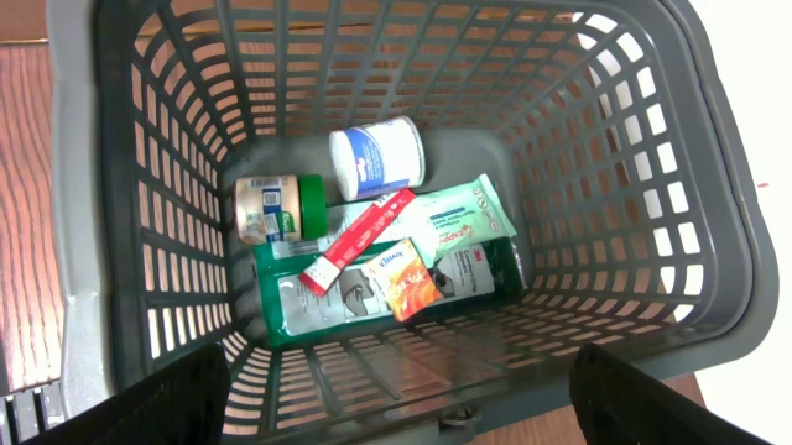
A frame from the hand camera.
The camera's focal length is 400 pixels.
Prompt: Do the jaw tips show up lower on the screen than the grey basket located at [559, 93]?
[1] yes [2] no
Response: 1

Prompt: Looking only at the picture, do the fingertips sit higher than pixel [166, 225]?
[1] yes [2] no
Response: 2

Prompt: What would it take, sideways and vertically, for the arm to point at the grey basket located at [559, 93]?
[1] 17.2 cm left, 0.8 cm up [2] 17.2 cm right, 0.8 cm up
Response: 2

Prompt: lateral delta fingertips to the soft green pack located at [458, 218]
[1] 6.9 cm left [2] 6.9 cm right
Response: 2

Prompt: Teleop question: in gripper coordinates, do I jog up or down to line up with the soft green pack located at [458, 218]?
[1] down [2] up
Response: 1

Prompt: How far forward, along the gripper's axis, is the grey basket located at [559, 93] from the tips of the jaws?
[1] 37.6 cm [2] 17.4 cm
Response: 1

